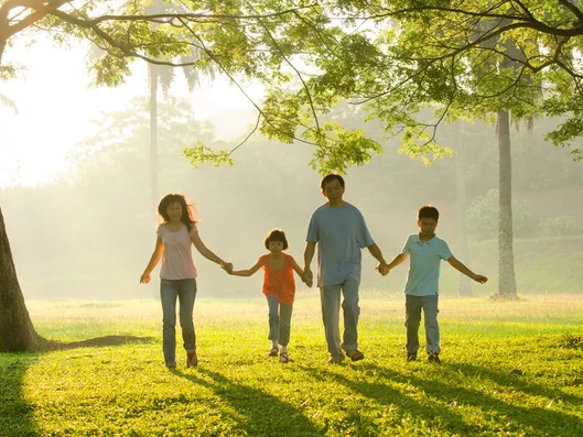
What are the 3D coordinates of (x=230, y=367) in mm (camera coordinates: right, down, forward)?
(-733, 1799, 9023)

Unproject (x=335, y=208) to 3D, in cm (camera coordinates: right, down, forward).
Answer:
(51, -12, 869)

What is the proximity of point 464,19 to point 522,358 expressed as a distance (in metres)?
5.69

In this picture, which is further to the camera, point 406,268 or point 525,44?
point 406,268

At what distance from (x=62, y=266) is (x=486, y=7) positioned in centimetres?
6172

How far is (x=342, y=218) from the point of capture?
8612 millimetres

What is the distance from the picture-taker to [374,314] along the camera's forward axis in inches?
863

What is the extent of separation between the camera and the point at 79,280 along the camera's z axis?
207 feet

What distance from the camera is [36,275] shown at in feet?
225

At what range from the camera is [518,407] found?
6.47 m

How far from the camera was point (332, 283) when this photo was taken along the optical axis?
852cm

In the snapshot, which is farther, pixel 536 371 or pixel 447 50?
pixel 447 50

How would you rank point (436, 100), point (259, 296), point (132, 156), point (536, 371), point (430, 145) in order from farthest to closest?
point (132, 156)
point (259, 296)
point (430, 145)
point (436, 100)
point (536, 371)

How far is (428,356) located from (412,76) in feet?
13.0

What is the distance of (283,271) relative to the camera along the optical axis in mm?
9298

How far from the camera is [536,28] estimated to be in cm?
977

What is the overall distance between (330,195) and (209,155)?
4510 millimetres

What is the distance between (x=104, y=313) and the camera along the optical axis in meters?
28.5

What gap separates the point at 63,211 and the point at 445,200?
37566mm

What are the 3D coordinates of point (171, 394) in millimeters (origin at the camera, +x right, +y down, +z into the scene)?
(-1119, 1643, 6960)

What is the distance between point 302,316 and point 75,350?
416 inches

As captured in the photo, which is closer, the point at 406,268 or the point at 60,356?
the point at 60,356

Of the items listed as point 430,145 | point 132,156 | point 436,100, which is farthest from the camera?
point 132,156
